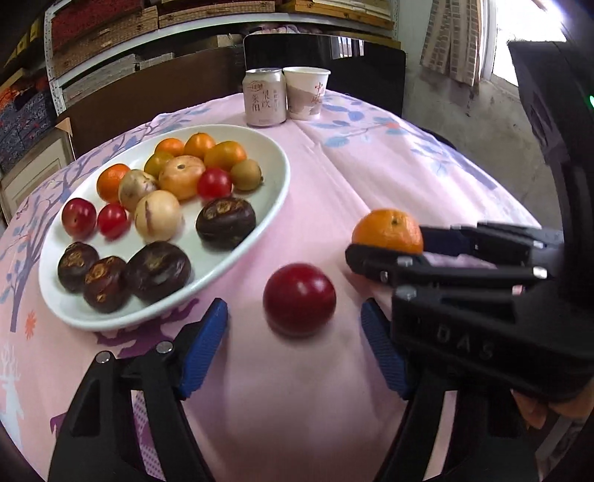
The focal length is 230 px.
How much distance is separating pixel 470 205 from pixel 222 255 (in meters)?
0.24

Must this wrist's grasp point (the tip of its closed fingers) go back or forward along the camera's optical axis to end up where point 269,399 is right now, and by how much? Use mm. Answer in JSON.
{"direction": "back", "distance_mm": 33}

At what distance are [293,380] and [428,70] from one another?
1.61 m

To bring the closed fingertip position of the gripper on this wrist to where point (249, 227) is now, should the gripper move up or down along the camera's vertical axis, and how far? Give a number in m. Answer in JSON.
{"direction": "up", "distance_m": 0.046}

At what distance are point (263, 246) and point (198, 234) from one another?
0.155 ft

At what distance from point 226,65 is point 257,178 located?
98.1 cm

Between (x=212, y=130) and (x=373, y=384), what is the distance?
0.29 metres

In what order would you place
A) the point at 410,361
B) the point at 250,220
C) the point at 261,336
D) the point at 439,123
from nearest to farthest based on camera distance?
the point at 410,361
the point at 261,336
the point at 250,220
the point at 439,123

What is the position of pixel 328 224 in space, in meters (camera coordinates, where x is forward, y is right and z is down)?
(0.178, 0.027, -0.015)

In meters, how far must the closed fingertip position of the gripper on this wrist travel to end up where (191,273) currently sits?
0.07

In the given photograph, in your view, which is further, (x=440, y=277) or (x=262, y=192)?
(x=262, y=192)

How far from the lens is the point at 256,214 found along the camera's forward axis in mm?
165

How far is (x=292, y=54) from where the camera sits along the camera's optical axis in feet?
6.43

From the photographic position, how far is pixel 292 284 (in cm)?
10.8

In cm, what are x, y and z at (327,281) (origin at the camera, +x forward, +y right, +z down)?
(11.1, 1.7, 1.8)

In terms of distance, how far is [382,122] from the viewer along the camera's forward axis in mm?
304

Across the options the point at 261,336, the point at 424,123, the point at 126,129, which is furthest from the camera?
the point at 424,123

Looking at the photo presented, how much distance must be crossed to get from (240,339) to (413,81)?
1.67 m

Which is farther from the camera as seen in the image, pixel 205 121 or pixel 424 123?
pixel 424 123

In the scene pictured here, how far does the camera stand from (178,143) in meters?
0.21

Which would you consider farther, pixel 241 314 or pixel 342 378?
pixel 241 314

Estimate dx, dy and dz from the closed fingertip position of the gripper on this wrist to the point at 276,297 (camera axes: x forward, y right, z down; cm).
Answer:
(-2.2, -0.8, -0.9)

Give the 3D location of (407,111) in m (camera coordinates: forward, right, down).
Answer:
(1.211, 0.769, -0.896)

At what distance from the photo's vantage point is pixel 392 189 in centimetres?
19.9

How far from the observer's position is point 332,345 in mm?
118

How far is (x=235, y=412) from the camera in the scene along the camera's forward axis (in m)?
0.09

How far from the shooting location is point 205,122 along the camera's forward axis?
0.34m
